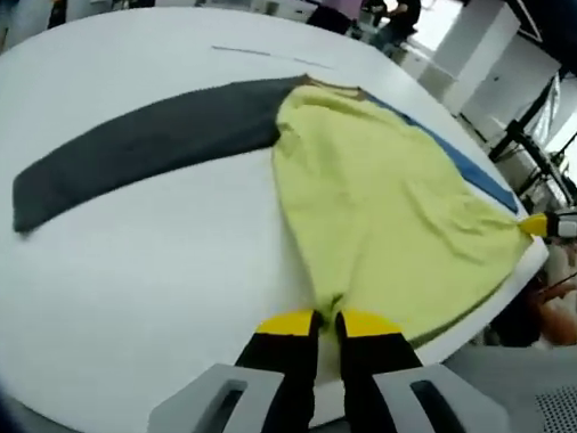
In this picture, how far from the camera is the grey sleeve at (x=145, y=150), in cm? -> 20.0
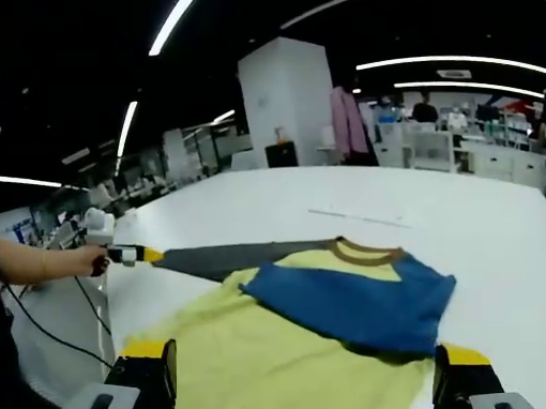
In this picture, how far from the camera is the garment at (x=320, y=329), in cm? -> 22.8
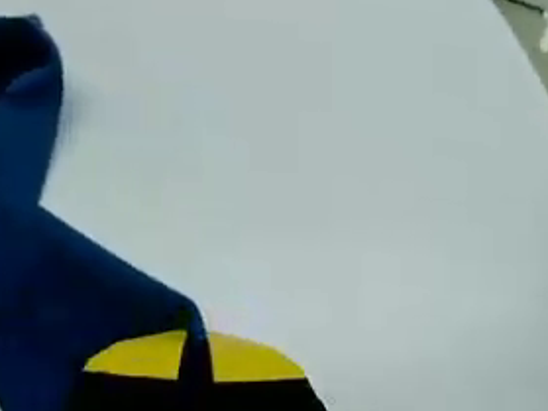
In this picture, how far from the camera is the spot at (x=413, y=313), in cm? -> 16.4
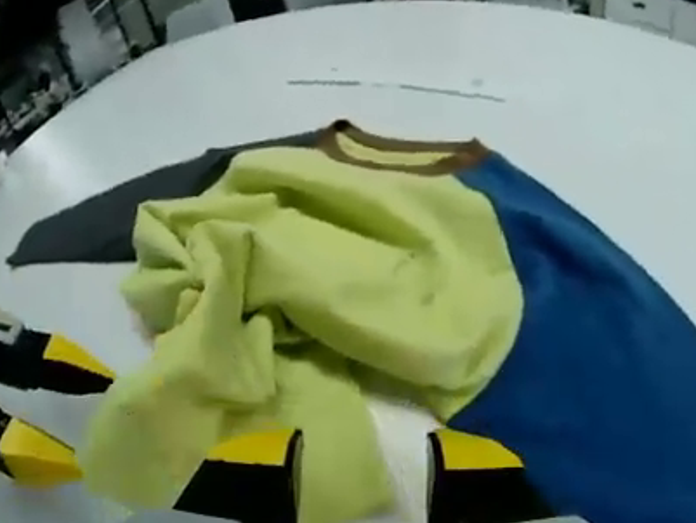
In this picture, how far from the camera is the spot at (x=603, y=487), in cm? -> 9.9
